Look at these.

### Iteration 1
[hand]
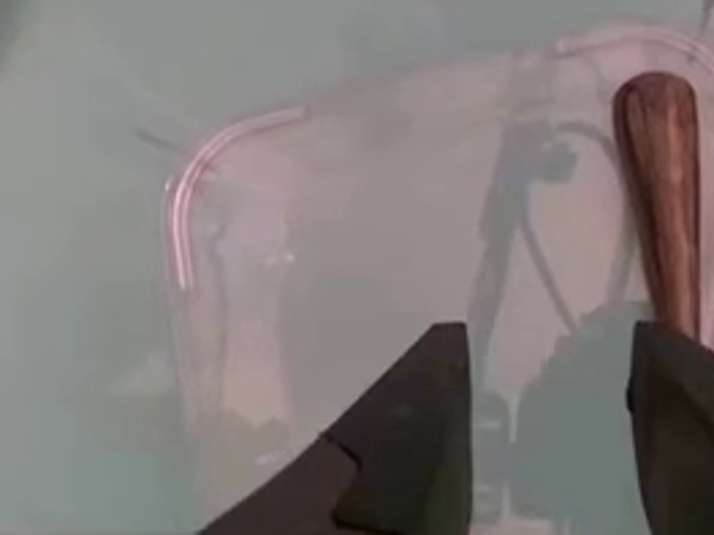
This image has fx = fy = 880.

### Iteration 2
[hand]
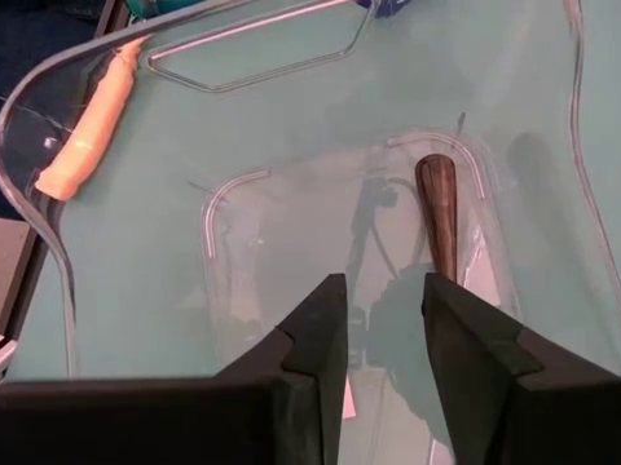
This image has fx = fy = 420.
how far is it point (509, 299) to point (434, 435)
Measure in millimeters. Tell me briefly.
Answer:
About 71 millimetres, straight-line.
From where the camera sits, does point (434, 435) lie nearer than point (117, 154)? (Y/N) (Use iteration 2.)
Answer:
Y
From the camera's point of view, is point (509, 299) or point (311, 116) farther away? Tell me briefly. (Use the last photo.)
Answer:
Point (311, 116), it's more distant.
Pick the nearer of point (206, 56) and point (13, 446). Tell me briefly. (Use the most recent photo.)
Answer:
Point (13, 446) is closer.
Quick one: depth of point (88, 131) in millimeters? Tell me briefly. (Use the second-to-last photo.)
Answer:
246 millimetres.
